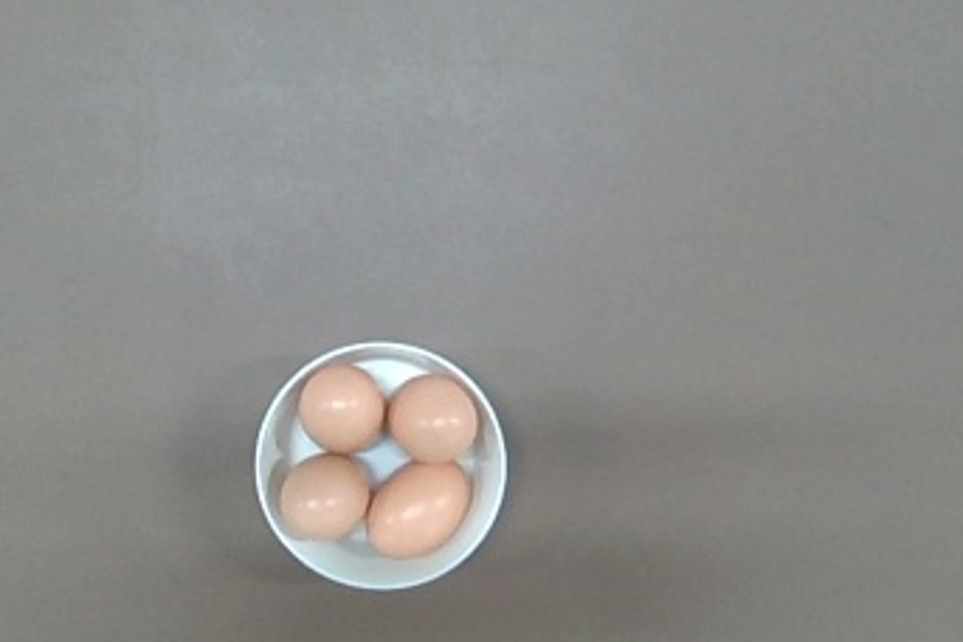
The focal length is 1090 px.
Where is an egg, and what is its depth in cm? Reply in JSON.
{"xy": [418, 508], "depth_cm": 50.8}
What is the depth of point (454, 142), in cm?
54.8
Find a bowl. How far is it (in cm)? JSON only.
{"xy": [347, 558], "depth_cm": 52.4}
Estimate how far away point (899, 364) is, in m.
0.553
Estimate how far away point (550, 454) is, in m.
0.559
